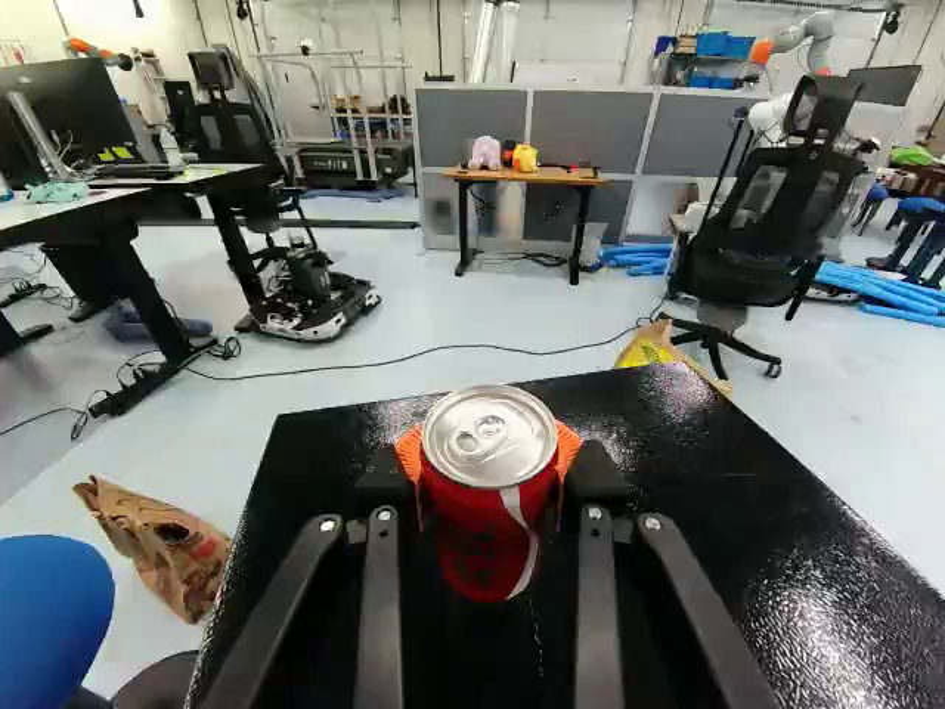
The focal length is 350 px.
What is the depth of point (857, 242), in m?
3.538
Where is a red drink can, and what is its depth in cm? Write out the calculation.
Location: (490, 436)
Opposite edges: (428, 493), (550, 493)
Apparent size = 550 - 428 = 122 px
Physical size: about 4.8 cm
Depth = focal length * physical size / apparent size = 350 * 4.8 / 122 = 13.8 cm
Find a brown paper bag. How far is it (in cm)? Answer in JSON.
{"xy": [179, 553], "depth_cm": 74.6}
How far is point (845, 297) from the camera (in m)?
2.406
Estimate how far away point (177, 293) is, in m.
2.374
